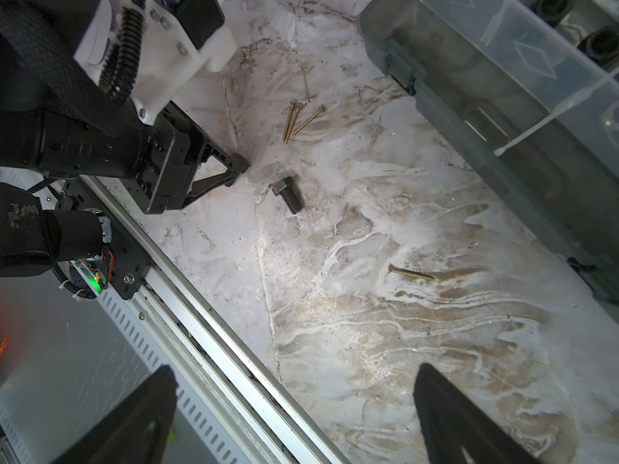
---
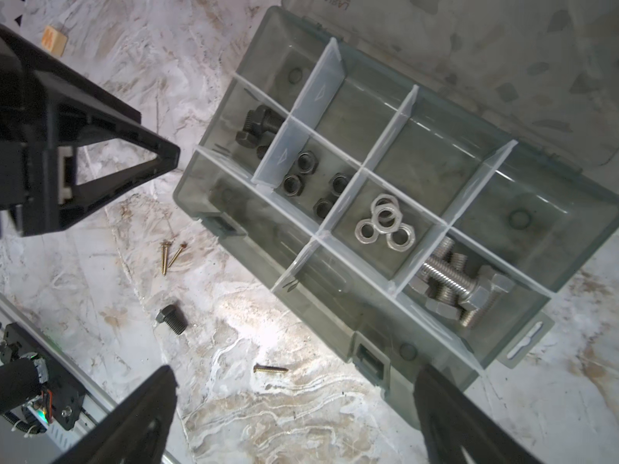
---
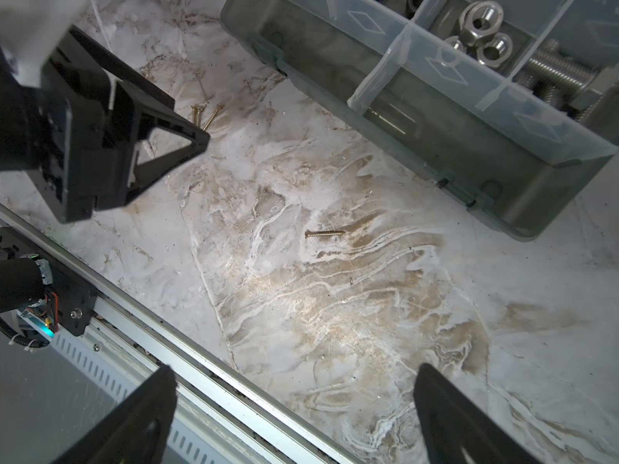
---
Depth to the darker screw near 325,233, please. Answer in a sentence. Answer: From the lens, the darker screw near 325,233 is about 259 mm away.
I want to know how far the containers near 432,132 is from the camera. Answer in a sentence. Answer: The distance between the camera and the containers near 432,132 comes out to 234 mm.
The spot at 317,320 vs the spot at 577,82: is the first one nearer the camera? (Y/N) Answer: N
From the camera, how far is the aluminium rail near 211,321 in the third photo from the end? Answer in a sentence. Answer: The estimated depth of the aluminium rail near 211,321 in the third photo from the end from the camera is 315 mm.
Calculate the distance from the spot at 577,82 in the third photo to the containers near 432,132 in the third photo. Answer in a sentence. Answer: The containers near 432,132 in the third photo lies at a distance from the spot at 577,82 in the third photo of about 88 mm.
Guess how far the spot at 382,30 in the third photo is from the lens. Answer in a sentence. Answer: From the lens, the spot at 382,30 in the third photo is about 204 mm away.
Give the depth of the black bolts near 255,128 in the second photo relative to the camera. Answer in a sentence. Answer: The black bolts near 255,128 in the second photo appears at a camera distance of 264 mm.
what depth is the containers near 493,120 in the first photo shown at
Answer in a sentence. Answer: Relative to the camera, the containers near 493,120 in the first photo shown sits at a depth of 222 mm.
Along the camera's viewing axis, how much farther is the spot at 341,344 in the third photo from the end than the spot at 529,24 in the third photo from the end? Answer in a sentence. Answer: Depth-wise, the spot at 341,344 in the third photo from the end exceeds the spot at 529,24 in the third photo from the end by 97 mm.
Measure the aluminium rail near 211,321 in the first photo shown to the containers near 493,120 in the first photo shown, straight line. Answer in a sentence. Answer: The distance of the aluminium rail near 211,321 in the first photo shown from the containers near 493,120 in the first photo shown is about 344 mm.
